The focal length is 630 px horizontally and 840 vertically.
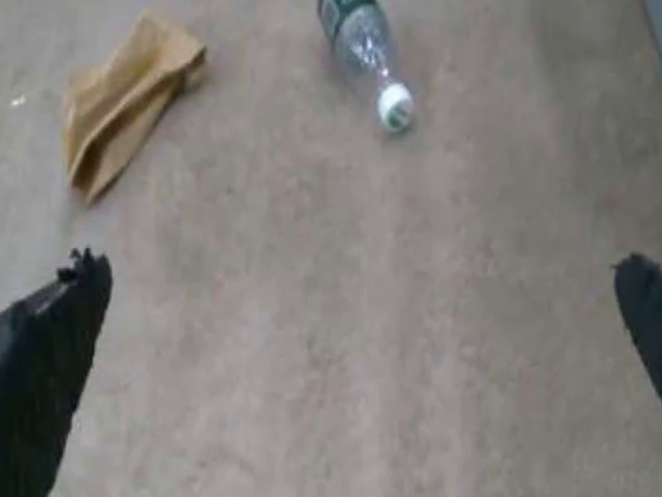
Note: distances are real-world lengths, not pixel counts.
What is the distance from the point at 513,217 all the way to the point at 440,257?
0.07 metres

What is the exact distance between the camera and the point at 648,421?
424 millimetres

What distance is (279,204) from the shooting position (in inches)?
23.45

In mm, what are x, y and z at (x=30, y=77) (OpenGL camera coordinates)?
(-390, 166, -801)

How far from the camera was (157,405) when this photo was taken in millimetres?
505

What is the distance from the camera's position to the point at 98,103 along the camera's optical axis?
25.44 inches

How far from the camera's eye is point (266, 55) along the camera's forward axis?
0.72 m

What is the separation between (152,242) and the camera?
604mm

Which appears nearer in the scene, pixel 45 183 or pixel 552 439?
pixel 552 439

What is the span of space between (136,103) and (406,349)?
0.37 m

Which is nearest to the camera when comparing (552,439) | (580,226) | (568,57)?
(552,439)

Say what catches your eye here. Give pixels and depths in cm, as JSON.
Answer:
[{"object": "bottle", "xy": [361, 35], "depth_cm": 62.7}]

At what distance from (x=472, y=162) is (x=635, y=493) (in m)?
0.26

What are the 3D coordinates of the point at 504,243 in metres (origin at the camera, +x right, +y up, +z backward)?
(0.144, 0.003, -0.523)

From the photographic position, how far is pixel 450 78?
63.9cm

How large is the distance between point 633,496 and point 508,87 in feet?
1.05

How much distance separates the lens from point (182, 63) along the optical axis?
68.5 centimetres

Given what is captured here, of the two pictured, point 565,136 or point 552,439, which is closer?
point 552,439
